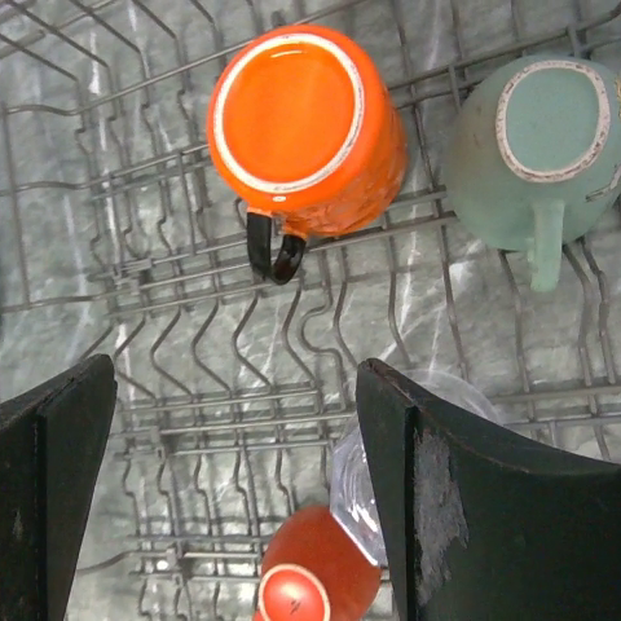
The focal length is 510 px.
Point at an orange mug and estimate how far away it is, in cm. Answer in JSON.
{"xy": [305, 136], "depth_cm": 22.0}
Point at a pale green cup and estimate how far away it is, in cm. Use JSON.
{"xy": [536, 167], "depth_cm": 20.8}
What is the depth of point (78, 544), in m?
0.118
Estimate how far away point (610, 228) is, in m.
0.256
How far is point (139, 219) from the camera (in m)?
0.367
